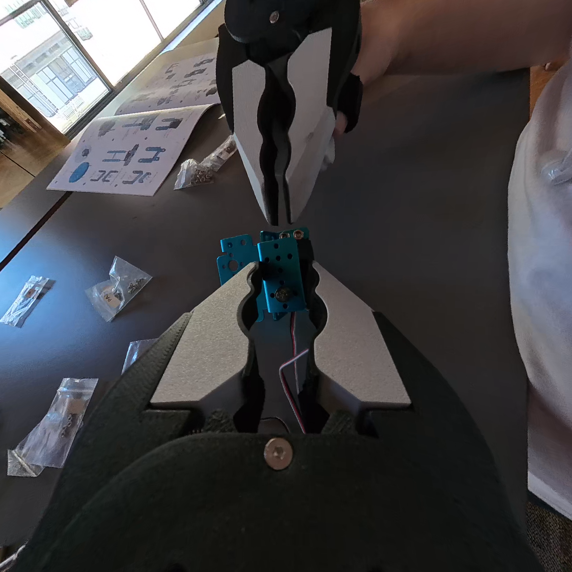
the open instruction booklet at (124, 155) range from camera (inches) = 16
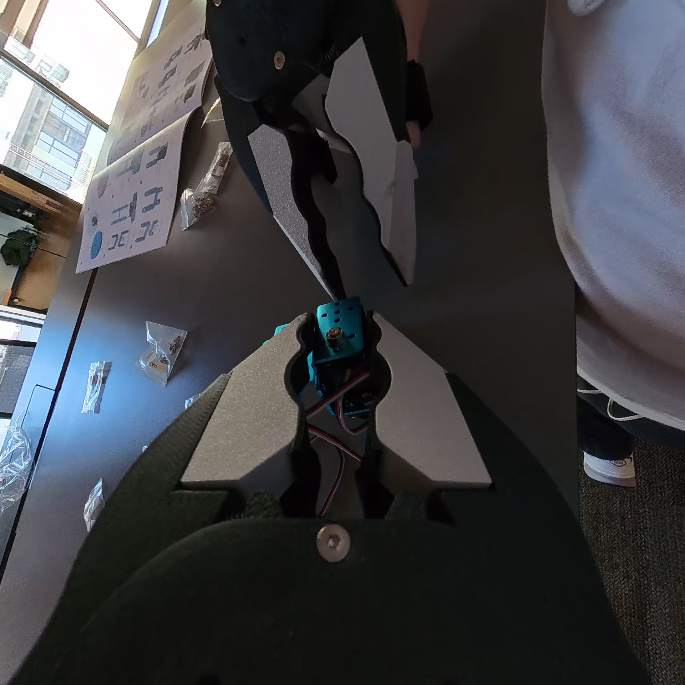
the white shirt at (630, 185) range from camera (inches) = 4
